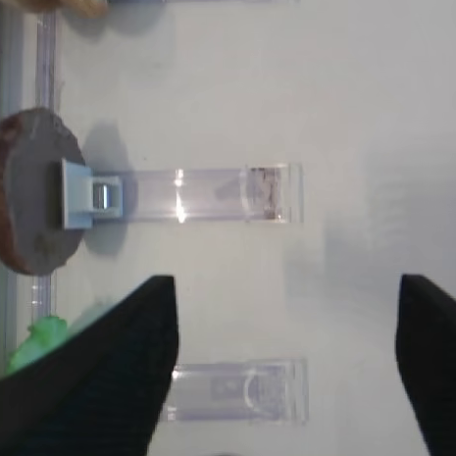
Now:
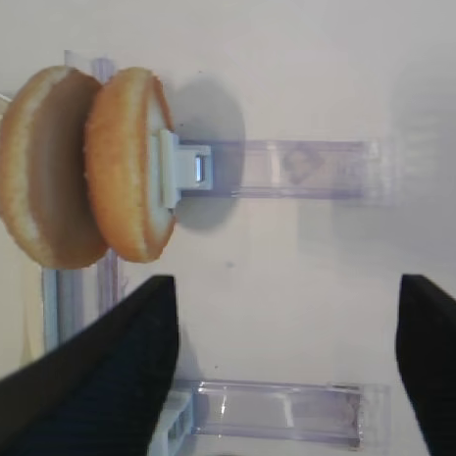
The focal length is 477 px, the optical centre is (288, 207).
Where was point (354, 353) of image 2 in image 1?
[273, 136]
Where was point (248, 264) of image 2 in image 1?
[175, 60]
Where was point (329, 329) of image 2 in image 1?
[249, 115]
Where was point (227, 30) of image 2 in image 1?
out of view
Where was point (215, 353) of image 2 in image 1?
[145, 145]
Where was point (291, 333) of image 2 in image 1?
[216, 122]
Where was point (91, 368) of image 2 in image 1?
on the gripper
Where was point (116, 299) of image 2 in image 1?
[52, 100]
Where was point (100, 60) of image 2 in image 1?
out of view
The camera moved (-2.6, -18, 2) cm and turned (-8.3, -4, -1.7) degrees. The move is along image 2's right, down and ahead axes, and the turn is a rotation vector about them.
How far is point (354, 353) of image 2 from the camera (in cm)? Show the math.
Same point in image 1: (273, 136)
Lens distortion: small
With the camera's turn undone = (273, 136) rotated by (8.3, 4, 1.7) degrees = (310, 63)
Disparity in y = 63 - 353 = -290 px
Pixels from centre = 63 - 207 = -144 px
Depth = (focal length * move down - pixels from centre * move ahead) / disparity = (477 * (-18) - (-144) * 2) / (-290) = (-8586 - (-288)) / (-290) = -8298 / (-290) = 28.6 cm
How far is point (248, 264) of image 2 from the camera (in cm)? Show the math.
Same point in image 1: (175, 60)
Lens distortion: small
With the camera's turn undone = (175, 60) rotated by (8.3, 4, 1.7) degrees = (210, -20)
Disparity in y = -20 - 264 = -284 px
Pixels from centre = -20 - 207 = -227 px
Depth = (focal length * move down - pixels from centre * move ahead) / disparity = (477 * (-18) - (-227) * 2) / (-284) = (-8586 - (-454)) / (-284) = -8132 / (-284) = 28.6 cm
